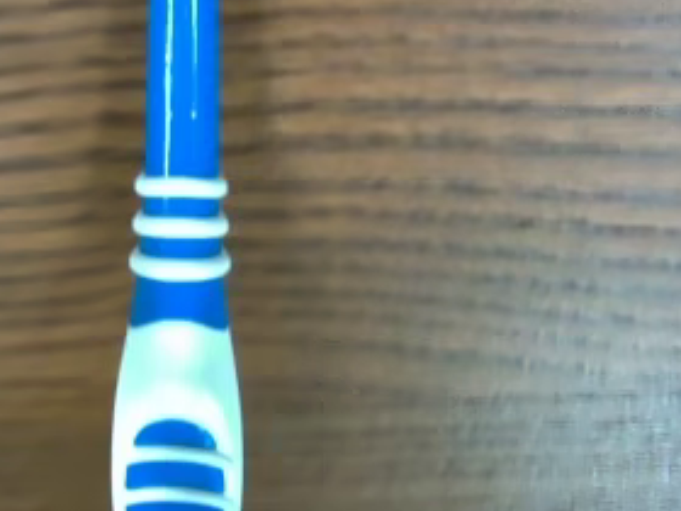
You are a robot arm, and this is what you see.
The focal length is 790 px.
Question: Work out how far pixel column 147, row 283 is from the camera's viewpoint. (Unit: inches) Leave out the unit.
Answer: 2.7

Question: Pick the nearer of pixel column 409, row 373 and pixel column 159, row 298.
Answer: pixel column 159, row 298

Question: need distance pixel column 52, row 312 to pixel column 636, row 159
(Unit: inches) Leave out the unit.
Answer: 2.4

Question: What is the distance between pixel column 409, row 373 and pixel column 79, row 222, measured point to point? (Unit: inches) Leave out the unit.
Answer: 1.6

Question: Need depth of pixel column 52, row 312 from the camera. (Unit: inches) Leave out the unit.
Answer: 3.2

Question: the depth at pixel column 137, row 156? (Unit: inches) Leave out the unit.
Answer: 3.0

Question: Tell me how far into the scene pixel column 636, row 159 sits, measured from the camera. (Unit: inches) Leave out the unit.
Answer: 3.3

